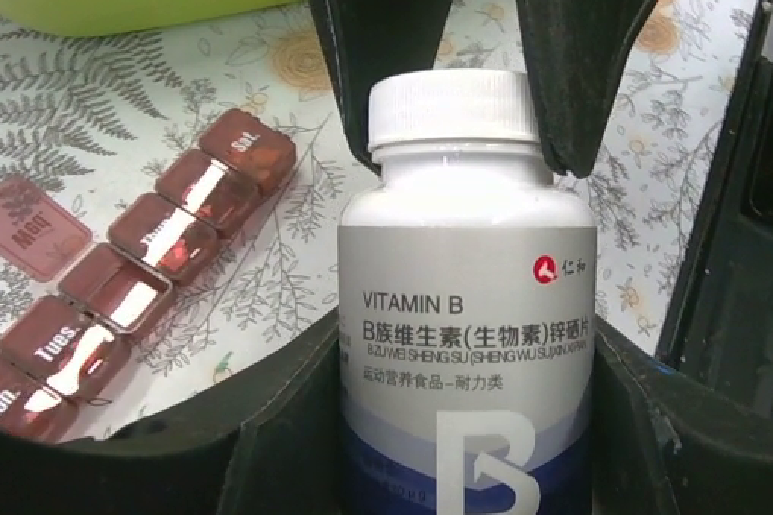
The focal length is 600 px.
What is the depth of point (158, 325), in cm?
26.1
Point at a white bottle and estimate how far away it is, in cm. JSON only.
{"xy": [466, 257], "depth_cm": 9.3}
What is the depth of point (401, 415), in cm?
9.7
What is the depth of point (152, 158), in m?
0.293
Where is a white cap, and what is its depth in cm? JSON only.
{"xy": [436, 104], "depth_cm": 9.8}
